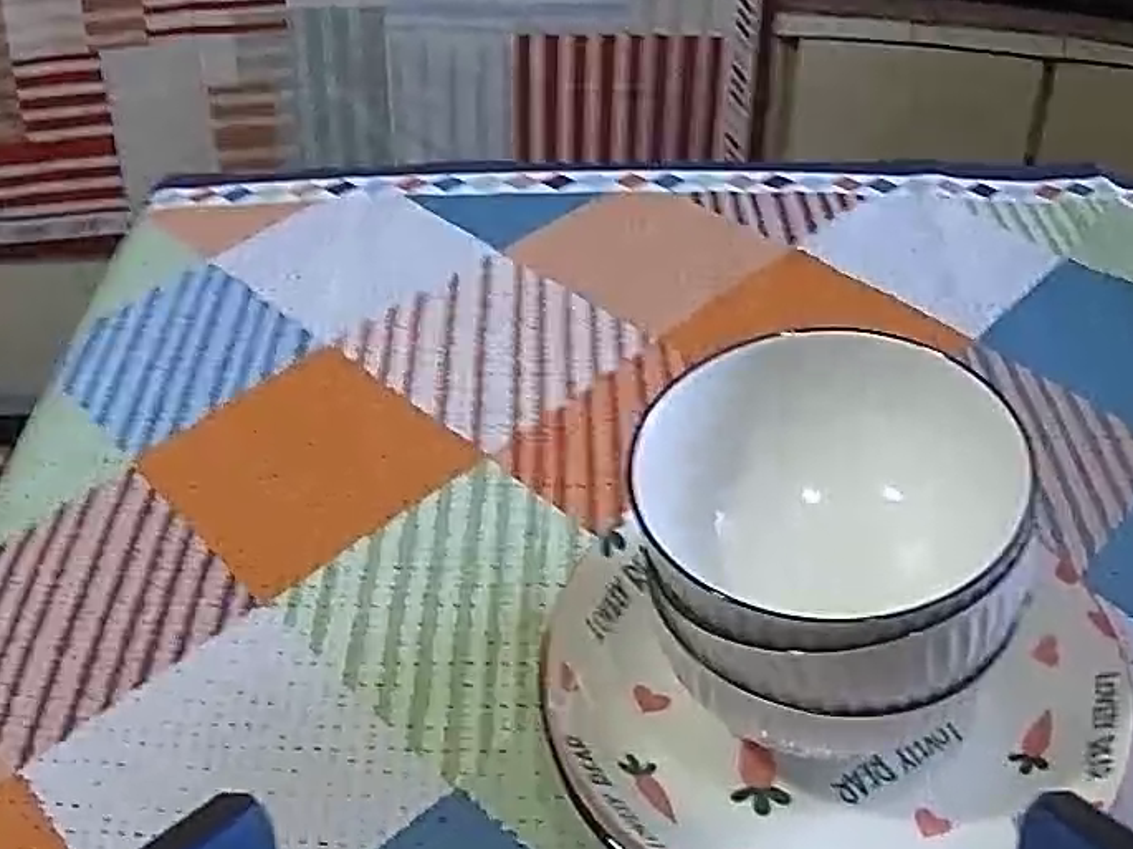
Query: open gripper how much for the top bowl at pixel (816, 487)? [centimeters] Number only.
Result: 11.8
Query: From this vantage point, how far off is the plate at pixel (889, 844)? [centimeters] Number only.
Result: 37.9
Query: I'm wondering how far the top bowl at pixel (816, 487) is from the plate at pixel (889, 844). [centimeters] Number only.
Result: 11.6
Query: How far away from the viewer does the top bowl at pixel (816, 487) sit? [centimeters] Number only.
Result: 38.0
